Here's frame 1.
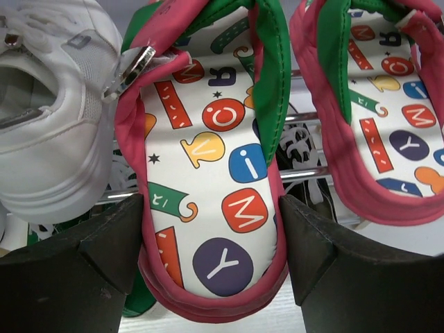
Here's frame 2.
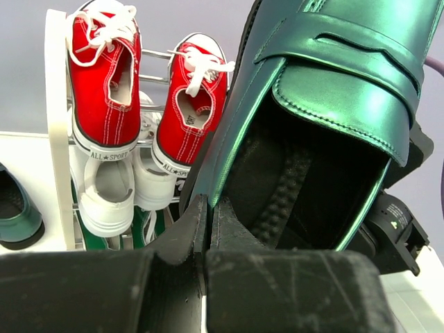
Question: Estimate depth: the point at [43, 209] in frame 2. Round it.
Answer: around 55 centimetres

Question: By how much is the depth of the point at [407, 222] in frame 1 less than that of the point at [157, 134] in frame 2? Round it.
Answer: 11 centimetres

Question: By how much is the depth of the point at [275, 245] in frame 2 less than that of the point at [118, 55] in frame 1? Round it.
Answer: 7 centimetres

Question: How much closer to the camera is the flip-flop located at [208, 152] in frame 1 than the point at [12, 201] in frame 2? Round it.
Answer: 33 centimetres

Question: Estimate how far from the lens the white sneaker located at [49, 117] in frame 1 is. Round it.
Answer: around 15 centimetres

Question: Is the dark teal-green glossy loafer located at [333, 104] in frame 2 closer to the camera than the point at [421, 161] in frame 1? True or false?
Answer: true

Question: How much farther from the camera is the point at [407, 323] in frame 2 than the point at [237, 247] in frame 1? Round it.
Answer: 15 centimetres

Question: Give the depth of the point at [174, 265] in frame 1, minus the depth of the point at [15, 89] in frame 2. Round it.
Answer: -40 centimetres

